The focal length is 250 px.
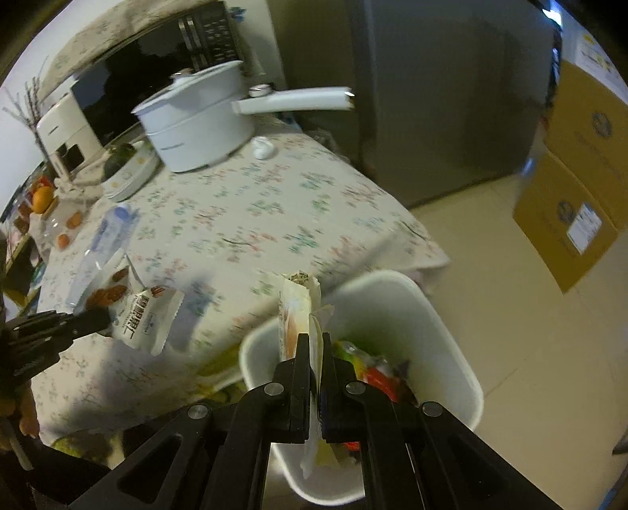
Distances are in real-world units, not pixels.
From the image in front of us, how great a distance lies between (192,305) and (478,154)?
805 millimetres

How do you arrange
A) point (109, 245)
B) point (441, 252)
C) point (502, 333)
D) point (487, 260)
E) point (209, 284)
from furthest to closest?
point (487, 260), point (502, 333), point (109, 245), point (441, 252), point (209, 284)

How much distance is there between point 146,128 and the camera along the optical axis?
0.341 metres

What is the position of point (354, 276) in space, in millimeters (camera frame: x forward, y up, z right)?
(277, -24, 46)

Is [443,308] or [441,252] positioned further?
[443,308]

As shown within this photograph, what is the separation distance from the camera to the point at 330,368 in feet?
0.284

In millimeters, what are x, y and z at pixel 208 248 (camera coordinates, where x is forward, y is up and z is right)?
(290, 10, -132)

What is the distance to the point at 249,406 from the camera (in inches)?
2.52

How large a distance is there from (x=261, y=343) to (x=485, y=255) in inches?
24.62

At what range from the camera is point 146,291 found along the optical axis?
6.90 inches

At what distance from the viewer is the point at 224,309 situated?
0.768ft

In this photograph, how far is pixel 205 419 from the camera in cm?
5.7

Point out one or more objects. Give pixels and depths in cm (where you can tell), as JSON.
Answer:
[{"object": "cream snack pouch", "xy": [298, 312]}, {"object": "white bin", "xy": [418, 331], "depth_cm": 27.6}]

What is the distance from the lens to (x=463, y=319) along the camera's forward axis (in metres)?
0.480

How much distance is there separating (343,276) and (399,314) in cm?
10.6

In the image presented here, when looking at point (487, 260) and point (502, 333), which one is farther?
point (487, 260)

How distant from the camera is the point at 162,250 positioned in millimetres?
308

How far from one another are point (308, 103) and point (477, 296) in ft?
1.831
